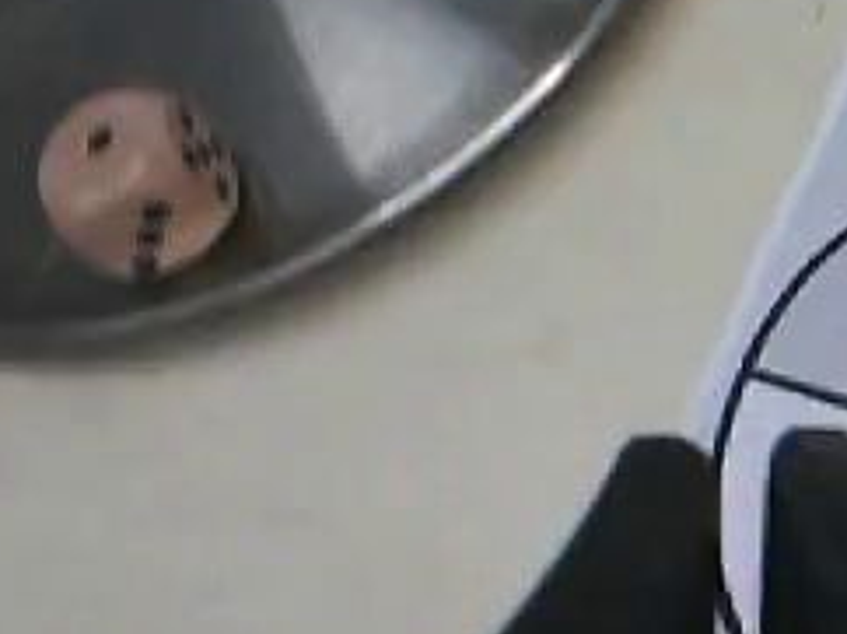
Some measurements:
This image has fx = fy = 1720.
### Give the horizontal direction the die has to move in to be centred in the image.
right

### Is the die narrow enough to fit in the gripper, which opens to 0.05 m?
yes

